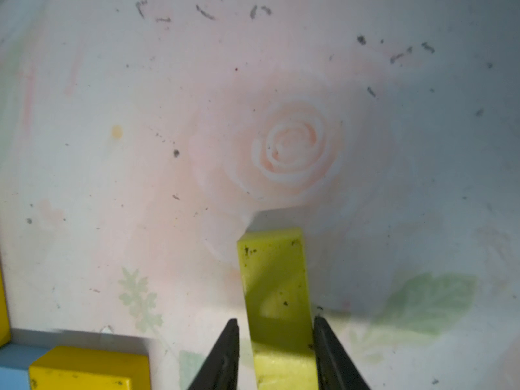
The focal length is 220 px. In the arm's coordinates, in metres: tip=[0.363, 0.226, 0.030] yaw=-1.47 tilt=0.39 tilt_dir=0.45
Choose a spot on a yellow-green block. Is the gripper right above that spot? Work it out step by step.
Yellow-green block: at (273, 270)
Spot straight below the gripper: (270, 324)
Error right in the image ≈ 0.002 m
Error up in the image ≈ 0.025 m
Image right, in the arm's axes = (cos(yaw), sin(yaw)) = (cos(-1.47), sin(-1.47)) = (0.101, -0.995)
Image up, in the arm's axes = (-sin(yaw), cos(yaw)) = (0.995, 0.101)
Move = error right × image right + error up × image up = 0.002 × (0.101, -0.995) + 0.025 × (0.995, 0.101) = (0.025, 0.001) m
New position = tip + move = (0.363, 0.226) + (0.025, 0.001) = (0.388, 0.227) m
Distance to move = √(0.025² + 0.001²) = 0.025 m
Lined up (within 0.02 m)? 0.025 ≥ 0.02, so no
